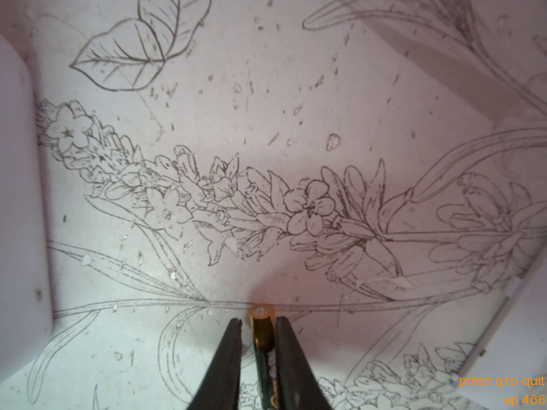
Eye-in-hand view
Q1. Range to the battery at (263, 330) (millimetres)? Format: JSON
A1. {"answer_mm": 98}

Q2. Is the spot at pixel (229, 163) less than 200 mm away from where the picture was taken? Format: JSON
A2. {"answer": true}

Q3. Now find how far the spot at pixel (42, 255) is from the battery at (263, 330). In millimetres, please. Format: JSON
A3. {"answer_mm": 104}

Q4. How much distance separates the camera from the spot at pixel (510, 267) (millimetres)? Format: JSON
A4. {"answer_mm": 101}

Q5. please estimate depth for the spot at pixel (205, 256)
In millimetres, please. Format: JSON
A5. {"answer_mm": 101}

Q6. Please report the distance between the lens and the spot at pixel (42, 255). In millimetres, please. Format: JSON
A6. {"answer_mm": 98}

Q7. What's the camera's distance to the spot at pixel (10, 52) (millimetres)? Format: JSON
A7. {"answer_mm": 83}

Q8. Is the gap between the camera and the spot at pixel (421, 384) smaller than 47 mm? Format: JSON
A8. {"answer": false}

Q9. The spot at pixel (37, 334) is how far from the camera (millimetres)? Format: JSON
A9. {"answer_mm": 97}

